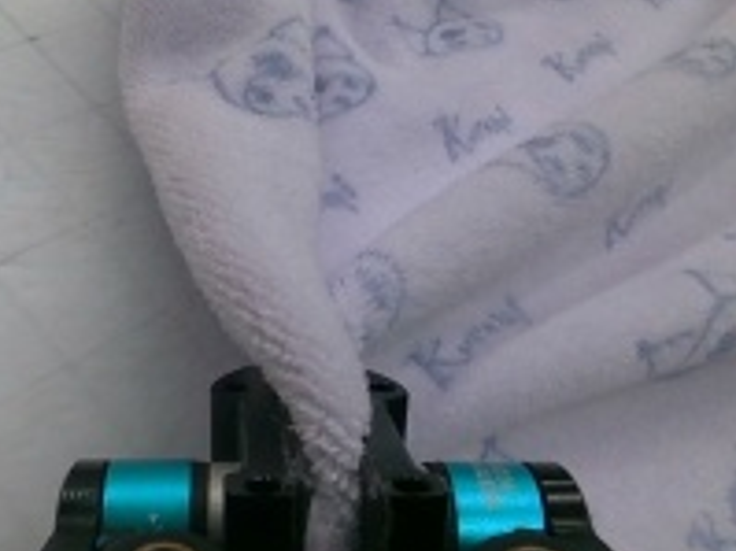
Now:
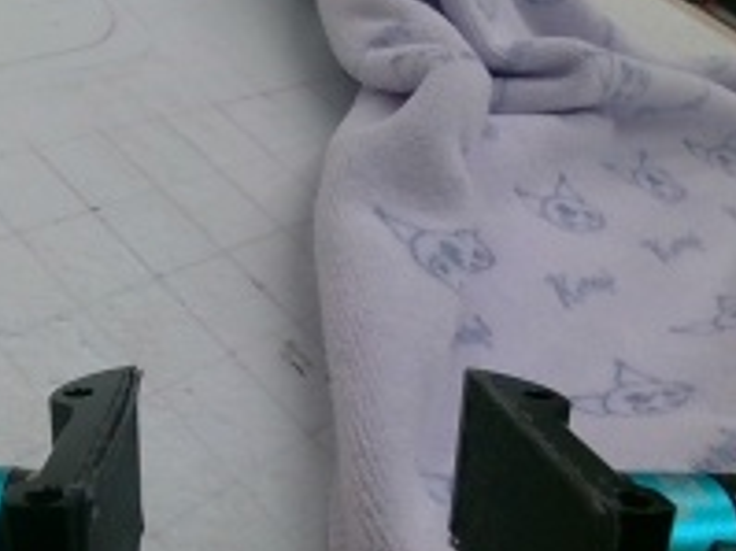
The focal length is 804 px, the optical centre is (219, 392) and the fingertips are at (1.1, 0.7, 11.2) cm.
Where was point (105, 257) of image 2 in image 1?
[40, 88]
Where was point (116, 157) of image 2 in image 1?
out of view
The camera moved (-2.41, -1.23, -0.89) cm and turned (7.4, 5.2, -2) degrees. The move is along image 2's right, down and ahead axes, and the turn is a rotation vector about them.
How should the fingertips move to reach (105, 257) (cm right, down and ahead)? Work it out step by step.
Same point in image 1: (40, 88)
Lens distortion: small
Corrected for the turn = (40, 88) rotated by (-7.4, -5.2, 2) degrees = (-21, 189)
Disparity in x = -21 - 105 = -126 px
Pixels from centre = -21 - 219 = -240 px
Depth = (focal length × move right - pixels from centre × move ahead) / disparity = (804 × (-2.41) - (-240) × (-0.89)) / (-126) = (-1937.64 - 213.6) / (-126) = -2151.24 / (-126) = 17.1 cm
Right of the camera = (x - centre x) × depth / focal length = (105 - 219) × 17.1 / 804 = -2.4 cm
Down from the camera = (y - centre y) × depth / focal length = (257 - 392) × 17.1 / 804 = -2.9 cm
From the fingertips = (right, down, depth) - fingertips = (-2.4, -2.9, 17.1) - (1.1, 0.7, 11.2) = (-3.5, -3.6, 5.9) cm
Would closing now pinch that exact spot? no
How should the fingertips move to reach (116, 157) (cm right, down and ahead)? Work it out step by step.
Same point in image 1: out of view, so can't triangulate
Depth ≈ 19.3 cm
Right of the camera = (x - centre x) × depth / focal length = (116 - 219) × 19.3 / 804 = -2.5 cm
Down from the camera = (y - centre y) × depth / focal length = (157 - 392) × 19.3 / 804 = -5.6 cm
From the fingertips = (right, down, depth) - fingertips = (-2.5, -5.6, 19.3) - (1.1, 0.7, 11.2) = (-3.6, -6.3, 8.1) cm
Would closing now pinch that exact spot? no
